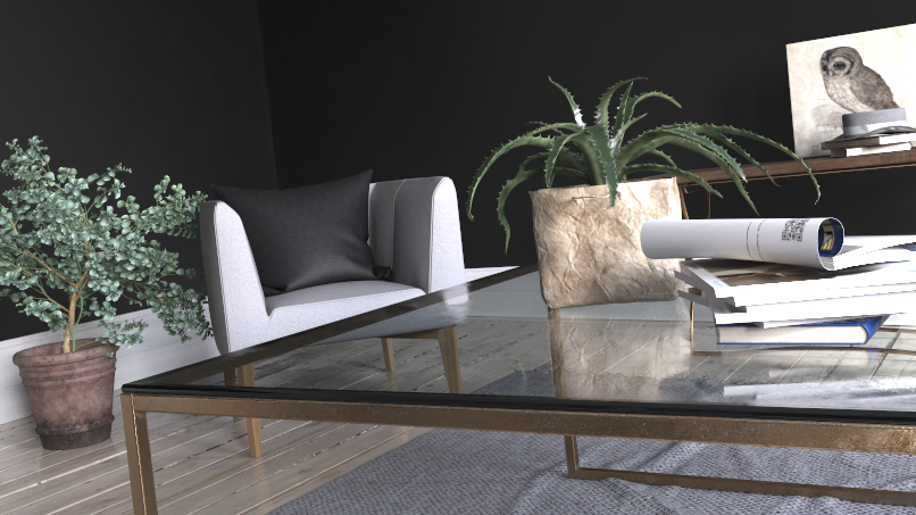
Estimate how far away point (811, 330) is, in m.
1.218
